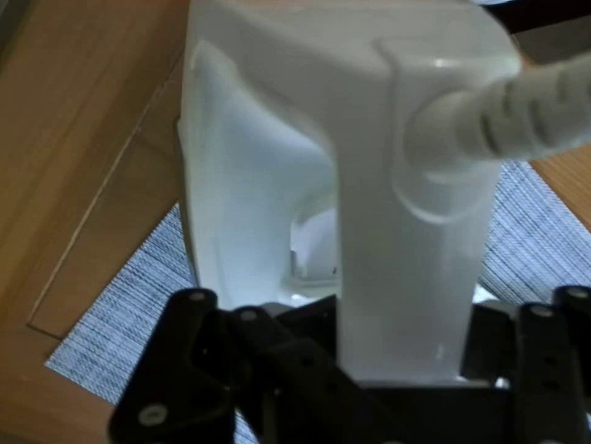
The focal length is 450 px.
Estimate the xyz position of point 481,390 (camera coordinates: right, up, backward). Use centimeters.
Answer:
(3.9, -3.5, -9.5)

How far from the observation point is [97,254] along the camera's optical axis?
0.296 meters

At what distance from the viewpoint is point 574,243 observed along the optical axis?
37.6cm

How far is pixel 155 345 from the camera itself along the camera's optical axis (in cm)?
10.5

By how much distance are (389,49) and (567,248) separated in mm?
352

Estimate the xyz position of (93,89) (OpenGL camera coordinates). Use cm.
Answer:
(-12.2, 8.0, -27.1)

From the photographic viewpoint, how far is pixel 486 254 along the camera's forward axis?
1.189ft

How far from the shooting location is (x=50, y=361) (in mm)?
308

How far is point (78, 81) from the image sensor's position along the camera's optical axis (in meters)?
0.268

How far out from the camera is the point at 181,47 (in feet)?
0.907

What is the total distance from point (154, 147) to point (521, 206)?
0.914 feet

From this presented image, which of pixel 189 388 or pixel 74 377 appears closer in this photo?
pixel 189 388

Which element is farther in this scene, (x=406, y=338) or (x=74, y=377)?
(x=74, y=377)

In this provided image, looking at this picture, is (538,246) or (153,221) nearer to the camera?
(153,221)

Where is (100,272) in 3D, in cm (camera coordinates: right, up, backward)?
(-13.1, -3.4, -29.9)

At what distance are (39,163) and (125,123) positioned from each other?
57 mm

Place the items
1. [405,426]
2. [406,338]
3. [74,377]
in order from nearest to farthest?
[405,426], [406,338], [74,377]

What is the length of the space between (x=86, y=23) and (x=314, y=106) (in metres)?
0.219

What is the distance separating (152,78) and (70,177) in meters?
0.081

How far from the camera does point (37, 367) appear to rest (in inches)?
12.10

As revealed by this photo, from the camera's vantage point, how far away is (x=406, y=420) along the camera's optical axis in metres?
0.086

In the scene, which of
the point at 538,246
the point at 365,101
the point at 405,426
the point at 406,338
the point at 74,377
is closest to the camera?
the point at 405,426

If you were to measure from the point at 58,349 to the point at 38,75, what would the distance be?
17.9cm
